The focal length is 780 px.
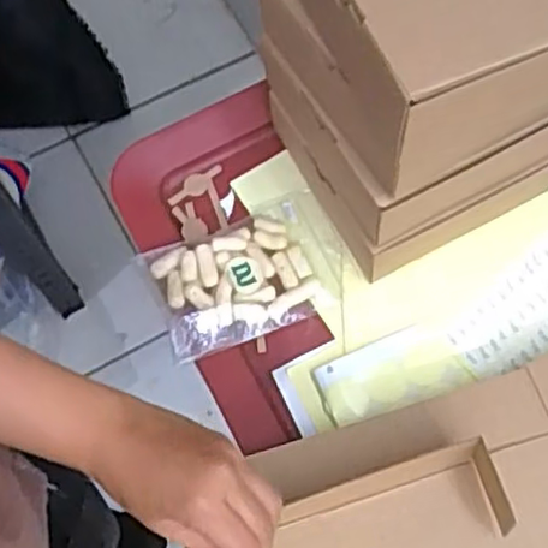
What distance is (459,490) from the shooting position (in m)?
0.497

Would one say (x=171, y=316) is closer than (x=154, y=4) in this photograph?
Yes

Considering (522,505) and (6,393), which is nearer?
(6,393)

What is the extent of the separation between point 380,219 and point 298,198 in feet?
0.453

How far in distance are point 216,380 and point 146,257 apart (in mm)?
106

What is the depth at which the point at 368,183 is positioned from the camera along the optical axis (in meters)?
0.487

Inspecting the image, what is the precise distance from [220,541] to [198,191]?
307mm

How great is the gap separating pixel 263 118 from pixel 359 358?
0.216 m

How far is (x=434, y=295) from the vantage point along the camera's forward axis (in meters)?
0.576

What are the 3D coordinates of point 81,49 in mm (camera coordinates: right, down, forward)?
(-314, -366, 1297)

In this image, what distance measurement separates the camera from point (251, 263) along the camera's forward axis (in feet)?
1.917

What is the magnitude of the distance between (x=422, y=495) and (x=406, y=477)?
0.015m

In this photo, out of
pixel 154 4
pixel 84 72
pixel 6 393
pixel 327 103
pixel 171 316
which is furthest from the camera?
pixel 154 4

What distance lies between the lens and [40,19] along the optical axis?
4.070 ft

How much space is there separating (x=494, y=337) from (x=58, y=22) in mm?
961

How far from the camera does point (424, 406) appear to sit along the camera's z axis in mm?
522

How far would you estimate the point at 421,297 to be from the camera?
0.574m

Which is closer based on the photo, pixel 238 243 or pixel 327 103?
pixel 327 103

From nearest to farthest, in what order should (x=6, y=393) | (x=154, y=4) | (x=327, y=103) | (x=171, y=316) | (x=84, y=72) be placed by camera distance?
(x=6, y=393) < (x=327, y=103) < (x=171, y=316) < (x=84, y=72) < (x=154, y=4)

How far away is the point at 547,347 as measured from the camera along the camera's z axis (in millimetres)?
552

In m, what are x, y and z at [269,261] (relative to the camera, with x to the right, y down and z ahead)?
(-0.003, -0.010, 0.593)

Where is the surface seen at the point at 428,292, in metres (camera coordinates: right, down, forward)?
(0.115, 0.014, 0.577)

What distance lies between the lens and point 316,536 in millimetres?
495
